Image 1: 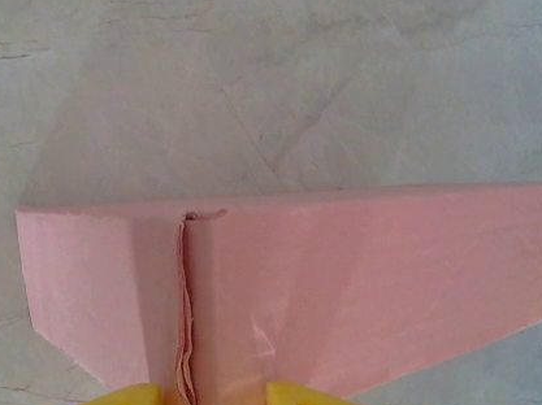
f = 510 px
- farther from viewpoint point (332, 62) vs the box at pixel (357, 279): point (332, 62)
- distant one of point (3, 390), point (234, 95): point (234, 95)
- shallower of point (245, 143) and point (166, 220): point (166, 220)
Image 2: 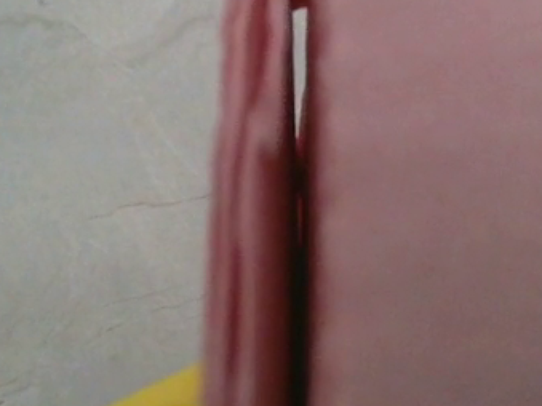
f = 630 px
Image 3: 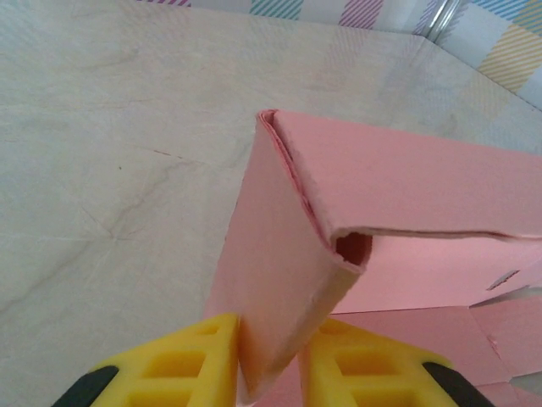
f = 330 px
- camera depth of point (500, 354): 17.3cm
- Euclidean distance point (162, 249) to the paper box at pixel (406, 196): 12.3cm
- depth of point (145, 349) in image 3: 7.0cm
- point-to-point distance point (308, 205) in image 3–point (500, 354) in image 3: 17.9cm
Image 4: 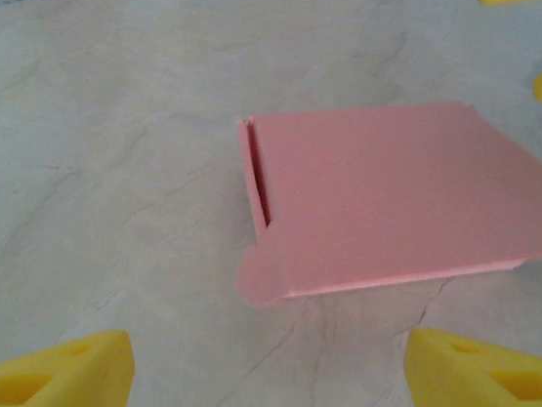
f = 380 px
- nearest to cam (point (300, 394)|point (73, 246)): point (300, 394)
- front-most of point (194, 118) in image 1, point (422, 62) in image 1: point (194, 118) in image 1
